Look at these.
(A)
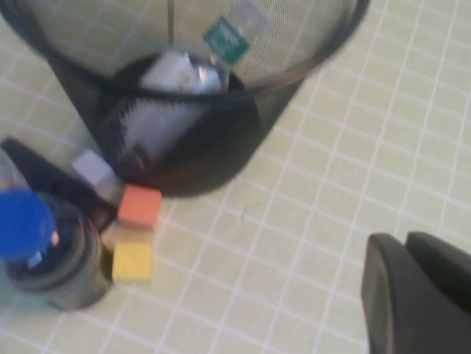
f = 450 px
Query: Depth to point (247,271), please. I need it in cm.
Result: 45.4
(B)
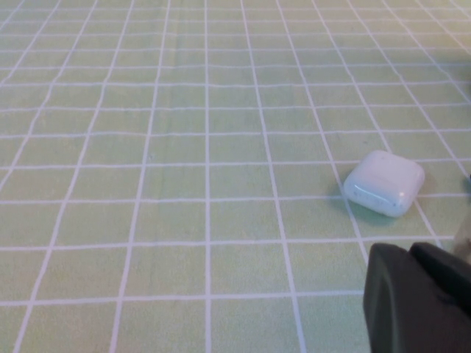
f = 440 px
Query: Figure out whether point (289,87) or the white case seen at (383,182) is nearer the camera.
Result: white case seen at (383,182)
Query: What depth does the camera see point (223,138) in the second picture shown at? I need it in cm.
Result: 36.2
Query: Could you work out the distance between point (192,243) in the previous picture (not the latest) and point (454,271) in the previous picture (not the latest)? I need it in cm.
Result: 37.1
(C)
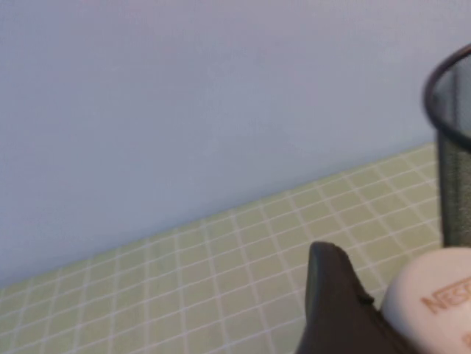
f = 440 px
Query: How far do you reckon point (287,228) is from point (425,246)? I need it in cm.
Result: 18.7
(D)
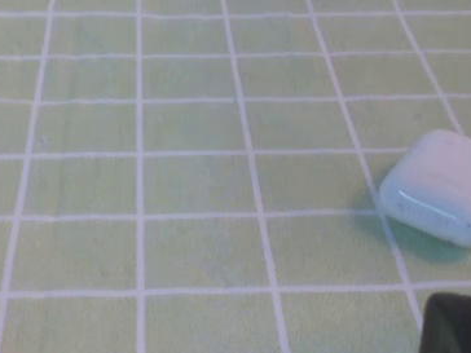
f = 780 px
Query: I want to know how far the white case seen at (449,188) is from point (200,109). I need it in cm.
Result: 12.1
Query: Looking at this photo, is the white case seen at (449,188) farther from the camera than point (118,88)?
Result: Nope.
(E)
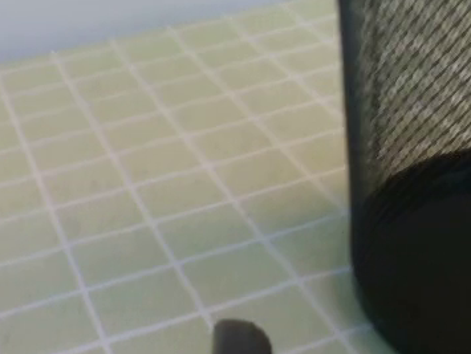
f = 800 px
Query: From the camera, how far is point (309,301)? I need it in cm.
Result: 36.6
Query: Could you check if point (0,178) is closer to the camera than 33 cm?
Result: Nope.
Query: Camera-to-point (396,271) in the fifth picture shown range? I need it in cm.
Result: 36.3
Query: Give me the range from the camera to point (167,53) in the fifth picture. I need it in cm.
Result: 60.7
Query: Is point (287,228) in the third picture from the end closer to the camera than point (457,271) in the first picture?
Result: Nope.
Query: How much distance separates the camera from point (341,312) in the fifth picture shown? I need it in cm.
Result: 36.0
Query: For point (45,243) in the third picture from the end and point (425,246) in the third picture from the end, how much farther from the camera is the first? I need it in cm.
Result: 15.4
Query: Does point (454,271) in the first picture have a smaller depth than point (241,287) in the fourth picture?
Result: Yep.
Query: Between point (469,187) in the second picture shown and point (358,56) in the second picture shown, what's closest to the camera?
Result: point (469,187) in the second picture shown
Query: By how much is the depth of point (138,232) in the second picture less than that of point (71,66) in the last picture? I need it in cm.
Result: 31.4
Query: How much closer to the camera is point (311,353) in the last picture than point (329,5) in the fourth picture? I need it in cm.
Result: 10.1
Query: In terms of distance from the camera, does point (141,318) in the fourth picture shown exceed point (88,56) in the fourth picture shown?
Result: Nope.
